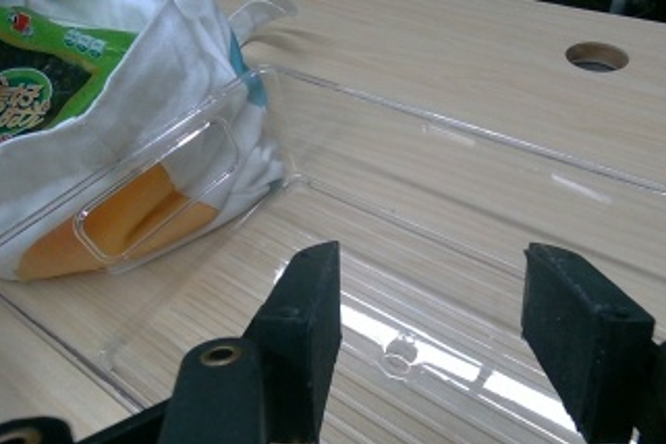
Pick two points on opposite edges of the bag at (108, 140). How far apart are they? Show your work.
True size ≈ 13.2 cm
Edge pixels: (9, 140), (270, 140)
Size in pixels = 270 - 9 = 261 px
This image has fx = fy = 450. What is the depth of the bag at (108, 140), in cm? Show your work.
Distance from the camera = focal length × true size / size in pixels = 450 × 13.2 / 261 = 22.8 cm
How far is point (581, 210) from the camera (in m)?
0.261
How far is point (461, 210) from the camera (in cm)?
26.6
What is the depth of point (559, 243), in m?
0.247
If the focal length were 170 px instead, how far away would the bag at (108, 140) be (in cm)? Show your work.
Distance from the camera = focal length × true size / size in pixels = 170 × 13.2 / 261 = 8.6 cm
